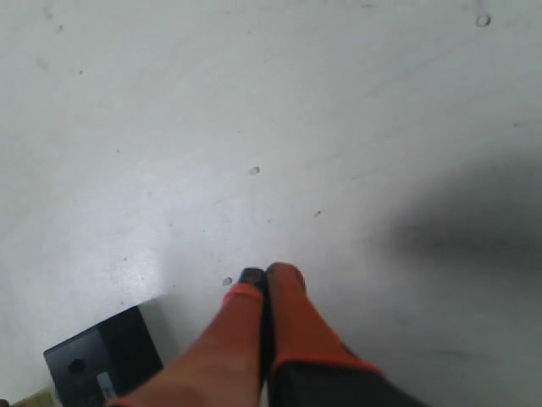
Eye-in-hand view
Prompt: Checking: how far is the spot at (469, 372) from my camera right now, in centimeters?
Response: 13.4

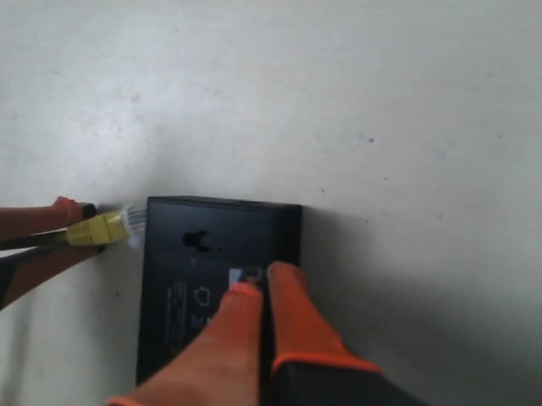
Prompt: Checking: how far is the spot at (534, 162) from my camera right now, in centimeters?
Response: 11.9

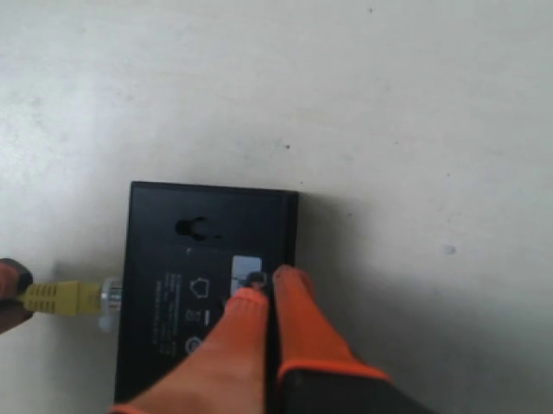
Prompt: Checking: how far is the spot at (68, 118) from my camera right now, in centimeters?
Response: 17.1

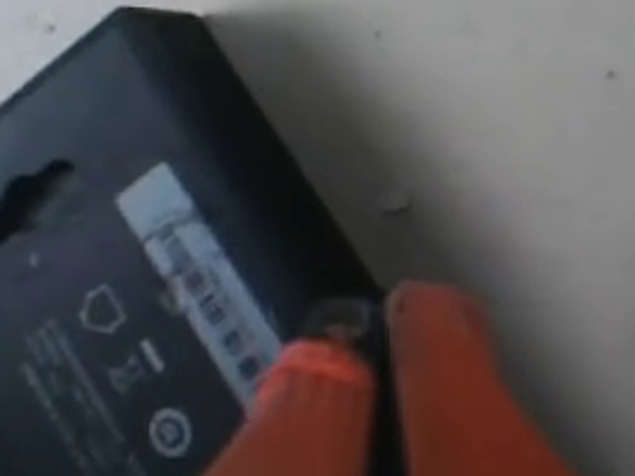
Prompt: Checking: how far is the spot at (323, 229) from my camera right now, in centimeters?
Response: 16.5

